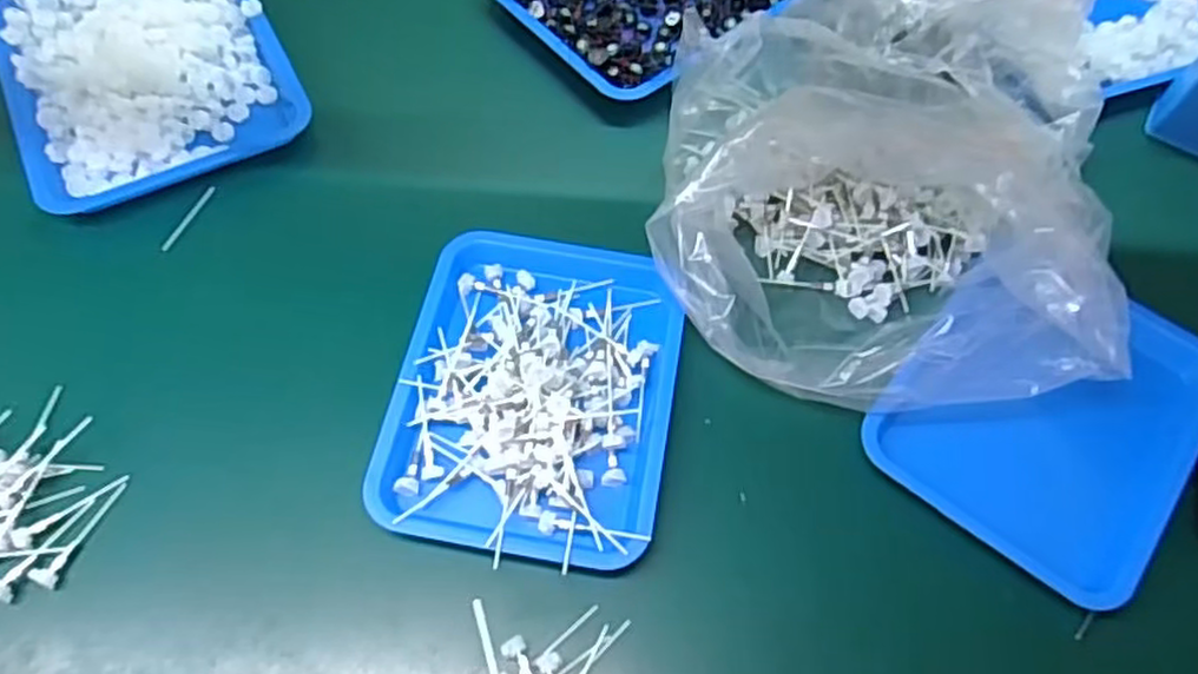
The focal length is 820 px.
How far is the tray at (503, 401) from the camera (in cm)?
68.3
